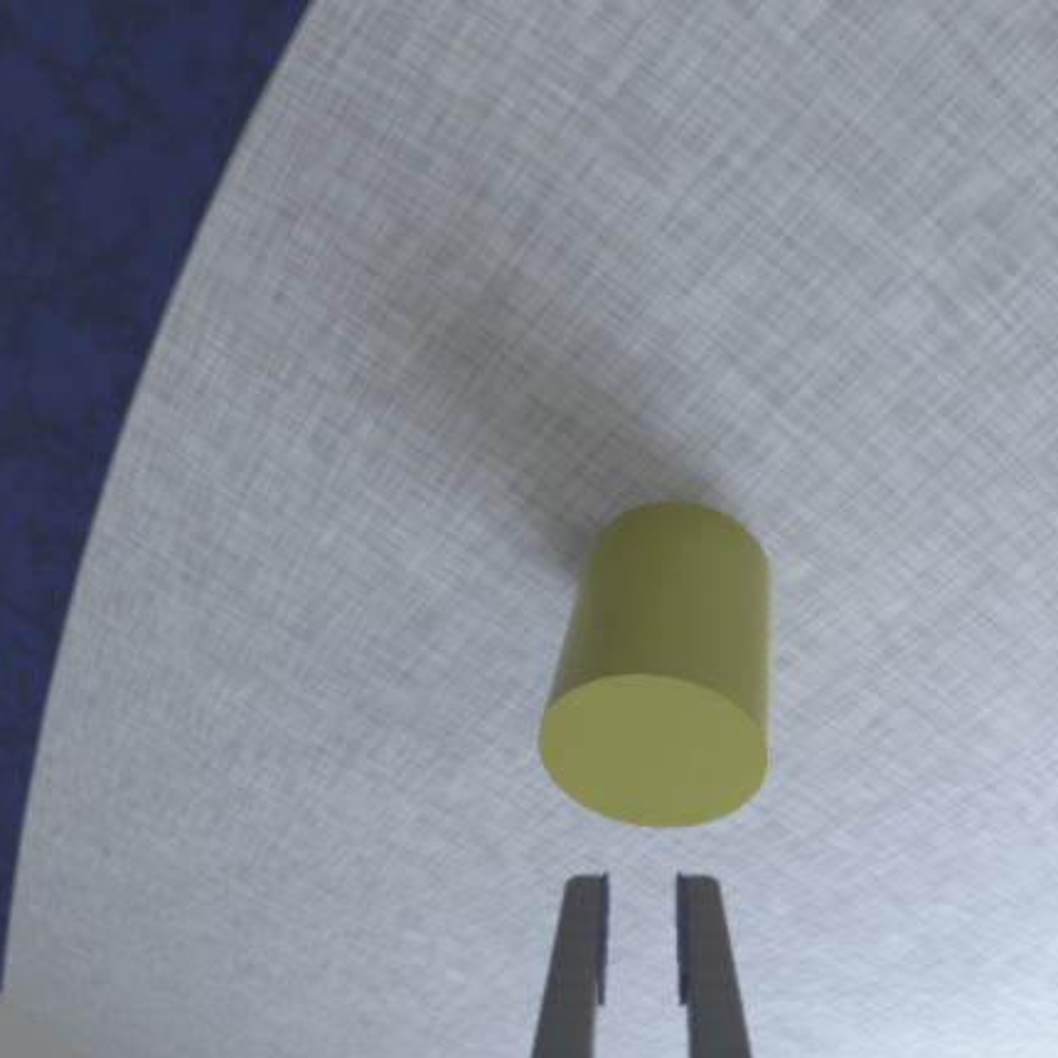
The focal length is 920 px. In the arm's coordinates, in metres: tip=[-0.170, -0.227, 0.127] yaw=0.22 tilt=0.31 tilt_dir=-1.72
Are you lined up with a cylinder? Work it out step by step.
Cylinder: at (663, 670)
Going straight down, the gripper lands at: (699, 464)
Offset right in the picture ≈ -0.002 m
Offset up in the picture ≈ -0.011 m
Picture right, in the arm's axes = (cos(yaw), sin(yaw)) = (cos(0.22), sin(0.22)) = (0.976, 0.218)
Picture up, in the arm's axes = (-sin(yaw), cos(yaw)) = (-0.218, 0.976)
Move = offset right × picture right + offset up × picture up = -0.002 × (0.976, 0.218) + (-0.011) × (-0.218, 0.976) = (0.000, -0.011) m
Goal = tip + move = (-0.170, -0.227) + (0.000, -0.011) = (-0.170, -0.238) m
Distance to move = √(0.000² + (-0.011)²) = 0.011 m
Lined up (within 0.02 m)? 0.011 < 0.02, so yes
